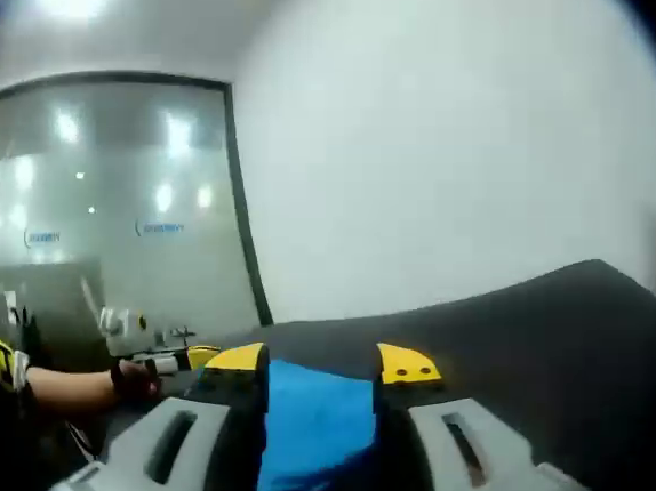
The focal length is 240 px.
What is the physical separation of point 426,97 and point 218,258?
1080 mm

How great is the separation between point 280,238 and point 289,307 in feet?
1.002

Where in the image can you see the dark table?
(554, 328)

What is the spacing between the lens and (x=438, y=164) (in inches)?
20.33

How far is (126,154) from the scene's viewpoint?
0.827 meters

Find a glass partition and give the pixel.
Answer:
[97, 214]

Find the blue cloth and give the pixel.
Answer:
(314, 419)

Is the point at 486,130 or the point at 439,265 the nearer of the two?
the point at 486,130

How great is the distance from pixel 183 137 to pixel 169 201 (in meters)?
0.407

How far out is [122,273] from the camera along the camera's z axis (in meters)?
0.750

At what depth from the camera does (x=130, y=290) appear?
0.763m

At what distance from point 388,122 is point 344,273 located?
1.574ft

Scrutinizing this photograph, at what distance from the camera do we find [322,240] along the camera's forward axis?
0.828 m

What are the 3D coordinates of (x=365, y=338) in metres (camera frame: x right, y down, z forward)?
(0.075, 0.188, 0.457)

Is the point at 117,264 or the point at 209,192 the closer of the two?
the point at 117,264

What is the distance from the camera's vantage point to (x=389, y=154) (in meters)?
0.609

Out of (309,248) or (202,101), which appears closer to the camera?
(309,248)

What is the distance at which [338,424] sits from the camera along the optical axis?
0.168 metres

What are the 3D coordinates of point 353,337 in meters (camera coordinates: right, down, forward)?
(0.055, 0.198, 0.492)

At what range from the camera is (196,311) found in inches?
37.44
